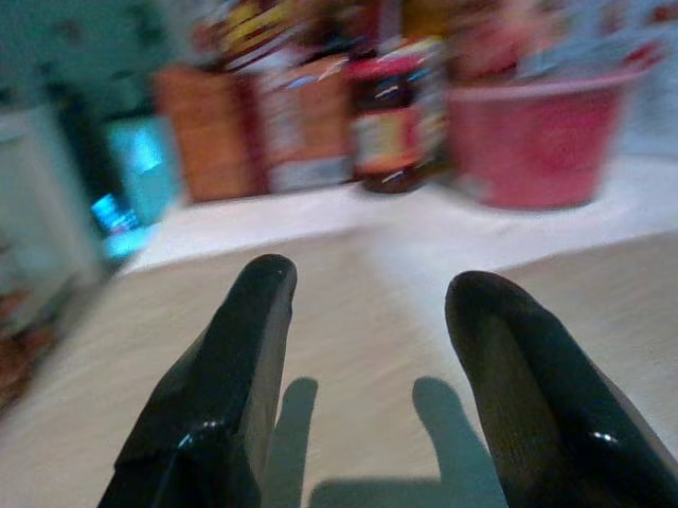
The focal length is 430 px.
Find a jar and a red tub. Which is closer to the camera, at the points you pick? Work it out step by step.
Jar: pixel (385, 122), depth ≈ 34.5 cm
Red tub: pixel (528, 143), depth ≈ 27.5 cm
Comparison: 27.5 < 34.5
Closer to the camera: red tub
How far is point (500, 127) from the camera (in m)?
0.277
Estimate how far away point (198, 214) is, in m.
0.388
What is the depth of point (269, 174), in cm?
40.1
